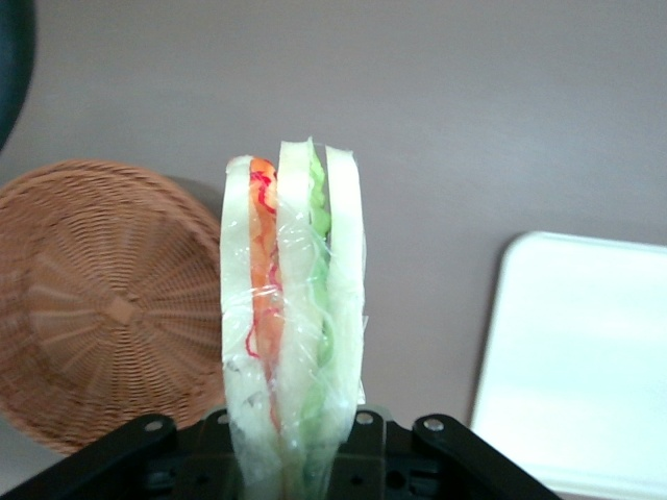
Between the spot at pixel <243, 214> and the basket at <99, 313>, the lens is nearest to the spot at pixel <243, 214>.
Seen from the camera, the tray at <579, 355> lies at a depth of 0.405 meters.
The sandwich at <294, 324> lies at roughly 0.120 meters from the camera.
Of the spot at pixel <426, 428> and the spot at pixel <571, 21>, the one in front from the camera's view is the spot at pixel <426, 428>.
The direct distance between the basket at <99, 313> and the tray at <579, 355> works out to 0.491 meters.
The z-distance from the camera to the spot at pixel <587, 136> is 0.376 meters.
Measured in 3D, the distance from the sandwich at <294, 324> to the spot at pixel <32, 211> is 0.379 meters.
